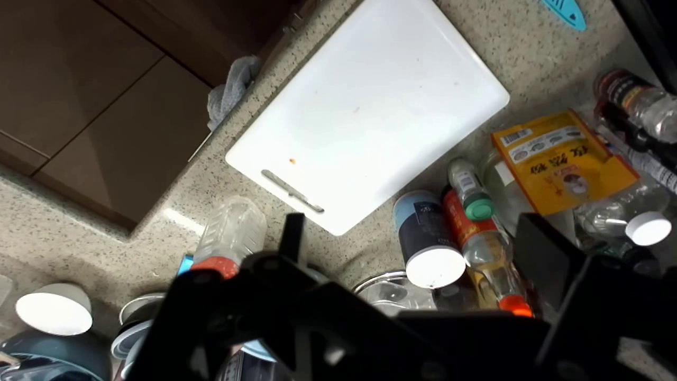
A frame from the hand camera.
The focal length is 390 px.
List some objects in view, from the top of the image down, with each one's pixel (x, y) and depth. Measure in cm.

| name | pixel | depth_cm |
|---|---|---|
| white cutting board | [396, 86] | 54.8 |
| gray cloth | [222, 99] | 64.5 |
| clear plastic bottle | [651, 108] | 46.6 |
| yellow food packet | [557, 162] | 52.8 |
| clear plastic bottle | [463, 177] | 59.4 |
| clear plastic bottle | [634, 212] | 47.3 |
| clear plastic bottle | [236, 230] | 57.2 |
| bottle with orange cap | [487, 251] | 54.1 |
| clear plastic bottle | [488, 253] | 53.9 |
| white bowl | [133, 305] | 76.0 |
| white bowl | [59, 309] | 72.4 |

